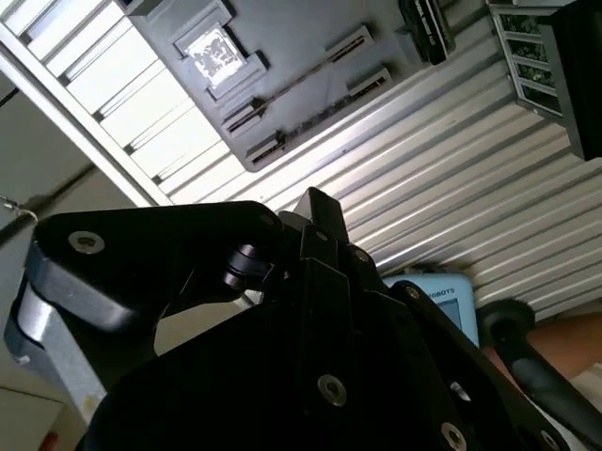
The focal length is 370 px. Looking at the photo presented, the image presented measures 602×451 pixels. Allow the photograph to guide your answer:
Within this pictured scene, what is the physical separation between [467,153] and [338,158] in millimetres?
126

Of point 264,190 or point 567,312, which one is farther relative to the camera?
point 567,312

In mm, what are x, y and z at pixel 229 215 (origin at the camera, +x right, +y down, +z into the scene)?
(-20, -3, 105)

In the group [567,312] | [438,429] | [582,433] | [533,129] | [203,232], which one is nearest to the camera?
[438,429]

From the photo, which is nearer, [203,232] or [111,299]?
[111,299]

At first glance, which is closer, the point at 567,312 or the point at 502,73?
the point at 502,73

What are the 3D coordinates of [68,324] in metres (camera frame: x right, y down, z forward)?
(-0.044, 0.019, 0.070)

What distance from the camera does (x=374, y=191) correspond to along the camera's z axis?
0.384 metres

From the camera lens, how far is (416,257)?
42.8 centimetres

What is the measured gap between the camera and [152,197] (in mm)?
401

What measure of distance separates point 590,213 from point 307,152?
312mm

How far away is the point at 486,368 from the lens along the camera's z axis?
9.1 centimetres

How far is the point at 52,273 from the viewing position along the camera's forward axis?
6.9 centimetres

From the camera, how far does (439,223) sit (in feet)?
1.322

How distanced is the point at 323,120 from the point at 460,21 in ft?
0.454

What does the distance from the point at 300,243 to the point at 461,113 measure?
11.66 inches

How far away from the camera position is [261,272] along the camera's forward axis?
0.109 m

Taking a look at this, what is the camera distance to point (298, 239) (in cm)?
11.7

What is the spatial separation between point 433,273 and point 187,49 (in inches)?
12.82

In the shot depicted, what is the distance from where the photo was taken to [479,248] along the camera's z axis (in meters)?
0.419

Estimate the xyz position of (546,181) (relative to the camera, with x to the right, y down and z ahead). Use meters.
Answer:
(0.253, -0.044, 0.378)

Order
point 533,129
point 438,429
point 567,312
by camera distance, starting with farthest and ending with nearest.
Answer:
point 567,312 > point 533,129 > point 438,429

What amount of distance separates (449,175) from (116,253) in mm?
358
